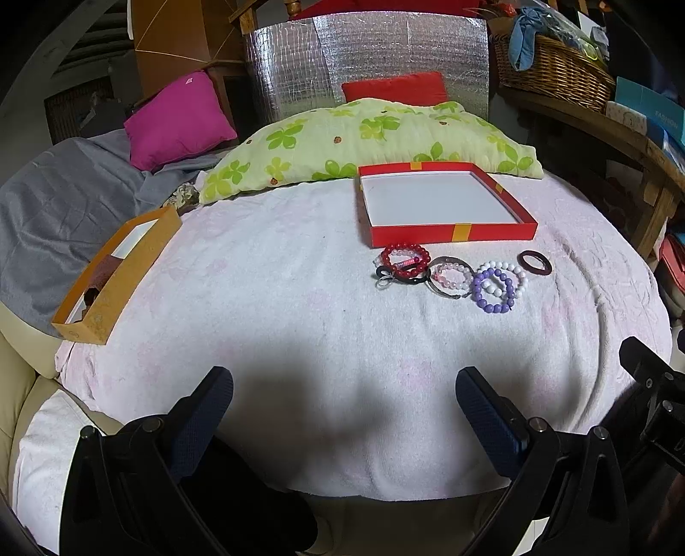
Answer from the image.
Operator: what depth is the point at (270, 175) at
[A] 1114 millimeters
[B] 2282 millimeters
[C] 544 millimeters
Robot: C
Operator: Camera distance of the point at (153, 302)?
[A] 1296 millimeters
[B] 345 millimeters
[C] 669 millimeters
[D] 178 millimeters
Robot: B
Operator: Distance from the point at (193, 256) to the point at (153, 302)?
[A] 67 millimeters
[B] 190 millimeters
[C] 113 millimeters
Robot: C
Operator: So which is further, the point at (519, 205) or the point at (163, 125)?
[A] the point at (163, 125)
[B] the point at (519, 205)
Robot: A
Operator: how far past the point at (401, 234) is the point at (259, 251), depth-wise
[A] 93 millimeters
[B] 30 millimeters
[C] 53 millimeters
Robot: C
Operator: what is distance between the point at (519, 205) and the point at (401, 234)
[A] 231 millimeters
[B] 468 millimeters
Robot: A
